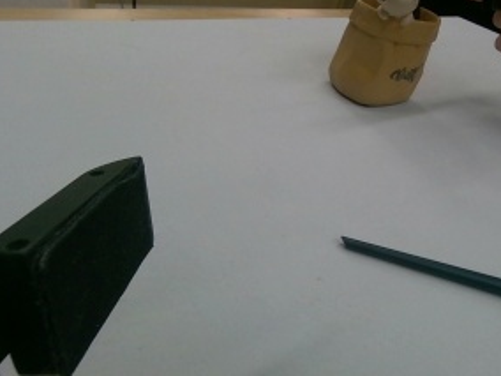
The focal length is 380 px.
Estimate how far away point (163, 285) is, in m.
0.16
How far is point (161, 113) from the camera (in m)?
0.27
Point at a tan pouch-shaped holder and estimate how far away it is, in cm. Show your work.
Position in the image: (376, 67)
Edges: (363, 103), (394, 20)
Apparent span = √((394 - 363)² + (103 - 20)²) = 89 px
Actual span ≈ 7.0 cm
Depth = focal length × actual span / apparent span = 380 × 7.0 / 89 = 29.9 cm
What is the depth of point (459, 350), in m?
0.17
